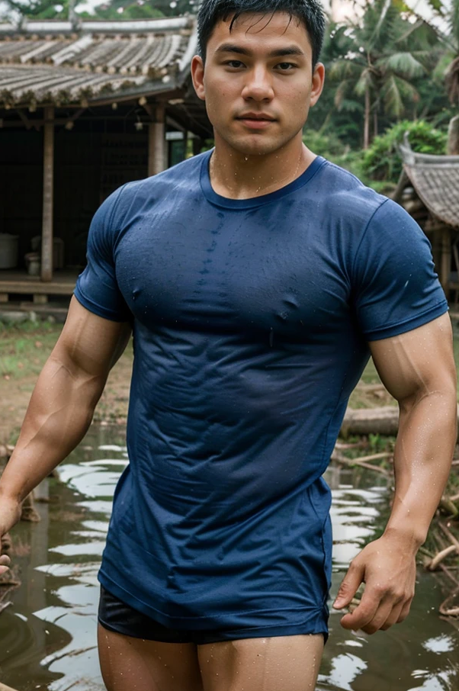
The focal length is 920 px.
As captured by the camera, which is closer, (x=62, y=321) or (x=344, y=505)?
(x=344, y=505)

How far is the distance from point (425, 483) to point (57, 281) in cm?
1198

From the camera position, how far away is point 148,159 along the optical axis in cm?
1547

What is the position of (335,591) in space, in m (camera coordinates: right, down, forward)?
(0.50, 1.17, 4.39)

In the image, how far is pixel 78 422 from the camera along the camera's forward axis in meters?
2.27

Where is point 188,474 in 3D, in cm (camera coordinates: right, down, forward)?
(-9, 27, 194)

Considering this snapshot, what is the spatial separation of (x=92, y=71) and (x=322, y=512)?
1236 centimetres

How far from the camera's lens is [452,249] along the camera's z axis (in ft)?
59.5

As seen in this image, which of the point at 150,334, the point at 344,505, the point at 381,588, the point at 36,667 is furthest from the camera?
the point at 344,505

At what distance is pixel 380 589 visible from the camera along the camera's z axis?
67.3 inches

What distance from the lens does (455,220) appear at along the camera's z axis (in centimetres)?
1597

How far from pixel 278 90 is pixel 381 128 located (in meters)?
40.5

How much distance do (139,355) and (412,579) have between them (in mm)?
801

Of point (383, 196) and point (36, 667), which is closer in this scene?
point (383, 196)

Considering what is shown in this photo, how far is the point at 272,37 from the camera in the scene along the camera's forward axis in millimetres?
1945

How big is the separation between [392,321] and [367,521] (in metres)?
3.75

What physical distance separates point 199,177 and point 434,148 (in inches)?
1113

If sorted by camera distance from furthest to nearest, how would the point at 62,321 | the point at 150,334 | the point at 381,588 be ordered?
the point at 62,321 > the point at 150,334 > the point at 381,588

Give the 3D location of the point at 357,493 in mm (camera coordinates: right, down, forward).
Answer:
(837, 972, 6029)

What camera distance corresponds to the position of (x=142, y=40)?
15823 mm

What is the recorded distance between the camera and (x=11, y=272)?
48.3 feet

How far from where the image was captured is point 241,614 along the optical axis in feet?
6.09

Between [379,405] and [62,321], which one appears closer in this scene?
[379,405]
